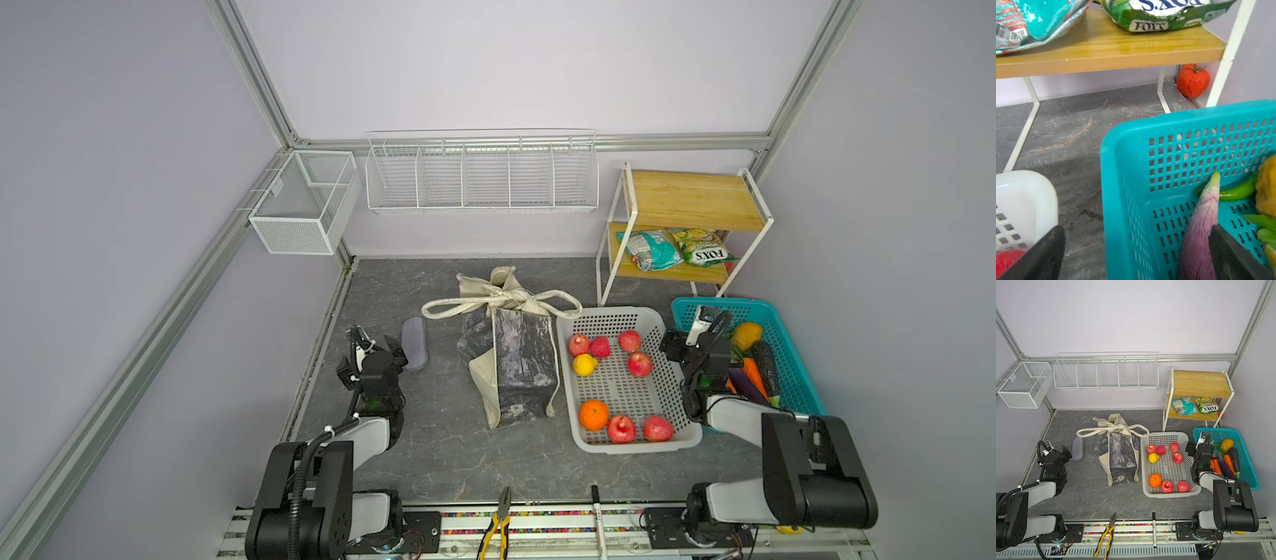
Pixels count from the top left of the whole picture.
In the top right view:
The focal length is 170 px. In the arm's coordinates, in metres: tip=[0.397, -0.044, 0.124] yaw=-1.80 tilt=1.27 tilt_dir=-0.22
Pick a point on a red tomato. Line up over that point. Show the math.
Red tomato: pixel (1193, 79)
Spot straight below the gripper: (1136, 247)
Gap right in the image ≈ 0.130 m
Gap up in the image ≈ 0.330 m
Image right, in the arm's axes = (cos(yaw), sin(yaw)) = (cos(-1.80), sin(-1.80)) = (-0.227, -0.974)
Image up, in the arm's axes = (-sin(yaw), cos(yaw)) = (0.974, -0.227)
Move = gap right × image right + gap up × image up = 0.130 × (-0.227, -0.974) + 0.330 × (0.974, -0.227) = (0.292, -0.202) m
Goal = tip + move = (0.397, -0.044) + (0.292, -0.202) = (0.689, -0.246) m
Length of the move = √(0.292² + (-0.202)²) = 0.355 m
Lined up already (within 0.02 m)? 0.355 ≥ 0.02, so no
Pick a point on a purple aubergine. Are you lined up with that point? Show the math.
Purple aubergine: pixel (1201, 228)
Spot straight below the gripper: (1136, 247)
Gap right in the image ≈ 0.064 m
Gap up in the image ≈ 0.031 m
Image right, in the arm's axes = (cos(yaw), sin(yaw)) = (cos(-1.80), sin(-1.80)) = (-0.227, -0.974)
Image up, in the arm's axes = (-sin(yaw), cos(yaw)) = (0.974, -0.227)
Move = gap right × image right + gap up × image up = 0.064 × (-0.227, -0.974) + 0.031 × (0.974, -0.227) = (0.016, -0.069) m
Goal = tip + move = (0.397, -0.044) + (0.016, -0.069) = (0.413, -0.113) m
Length of the move = √(0.016² + (-0.069)²) = 0.071 m
Lined up (within 0.02 m)? 0.071 ≥ 0.02, so no
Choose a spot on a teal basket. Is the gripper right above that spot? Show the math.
Teal basket: pixel (1128, 155)
Spot straight below the gripper: (1136, 247)
Gap right in the image ≈ -0.008 m
Gap up in the image ≈ 0.081 m
Image right, in the arm's axes = (cos(yaw), sin(yaw)) = (cos(-1.80), sin(-1.80)) = (-0.227, -0.974)
Image up, in the arm's axes = (-sin(yaw), cos(yaw)) = (0.974, -0.227)
Move = gap right × image right + gap up × image up = -0.008 × (-0.227, -0.974) + 0.081 × (0.974, -0.227) = (0.081, -0.011) m
Goal = tip + move = (0.397, -0.044) + (0.081, -0.011) = (0.478, -0.055) m
Length of the move = √(0.081² + (-0.011)²) = 0.082 m
Lined up (within 0.02 m)? 0.082 ≥ 0.02, so no
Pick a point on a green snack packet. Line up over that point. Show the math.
Green snack packet: pixel (1156, 13)
Spot straight below the gripper: (1136, 247)
Gap right in the image ≈ 0.024 m
Gap up in the image ≈ 0.169 m
Image right, in the arm's axes = (cos(yaw), sin(yaw)) = (cos(-1.80), sin(-1.80)) = (-0.227, -0.974)
Image up, in the arm's axes = (-sin(yaw), cos(yaw)) = (0.974, -0.227)
Move = gap right × image right + gap up × image up = 0.024 × (-0.227, -0.974) + 0.169 × (0.974, -0.227) = (0.159, -0.062) m
Goal = tip + move = (0.397, -0.044) + (0.159, -0.062) = (0.556, -0.106) m
Length of the move = √(0.159² + (-0.062)²) = 0.171 m
Lined up already (within 0.02 m)? 0.171 ≥ 0.02, so no
